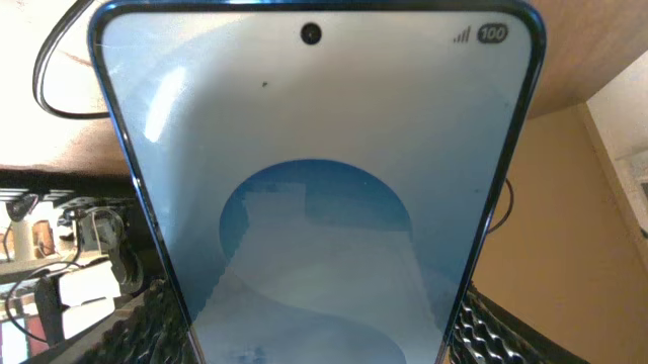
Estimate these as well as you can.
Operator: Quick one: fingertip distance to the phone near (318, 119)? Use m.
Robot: 0.056 m
